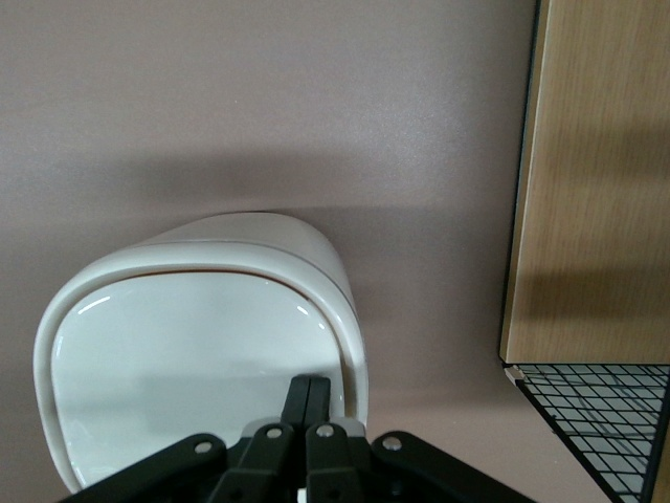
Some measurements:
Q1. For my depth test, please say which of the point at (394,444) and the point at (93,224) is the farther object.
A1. the point at (93,224)

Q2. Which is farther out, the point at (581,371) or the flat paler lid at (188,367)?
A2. the point at (581,371)

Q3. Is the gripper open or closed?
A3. It looks closed

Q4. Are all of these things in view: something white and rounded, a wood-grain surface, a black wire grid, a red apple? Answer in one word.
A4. No

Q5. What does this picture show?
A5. A black gripper is in front of a rounded white container with a glossy white top, with a wood-grain panel and black wire mesh off to the right.

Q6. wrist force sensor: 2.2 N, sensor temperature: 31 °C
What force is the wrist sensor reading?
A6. The wrist force sensor reads 2.2 N.

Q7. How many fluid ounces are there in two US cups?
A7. 16 fluid ounces

